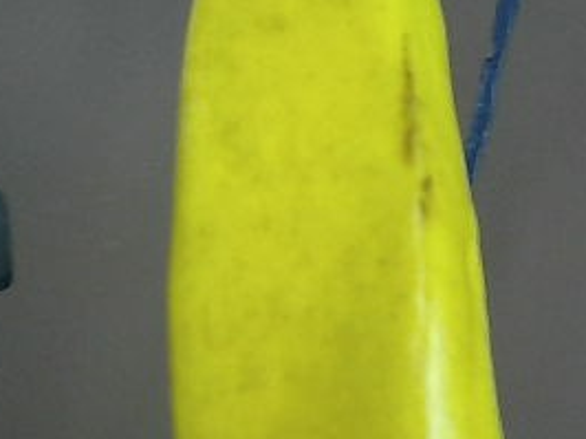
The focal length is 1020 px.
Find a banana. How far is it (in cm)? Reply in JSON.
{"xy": [335, 411], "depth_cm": 12.0}
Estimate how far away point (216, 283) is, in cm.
13.1
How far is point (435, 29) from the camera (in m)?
0.139
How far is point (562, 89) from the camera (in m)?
0.422
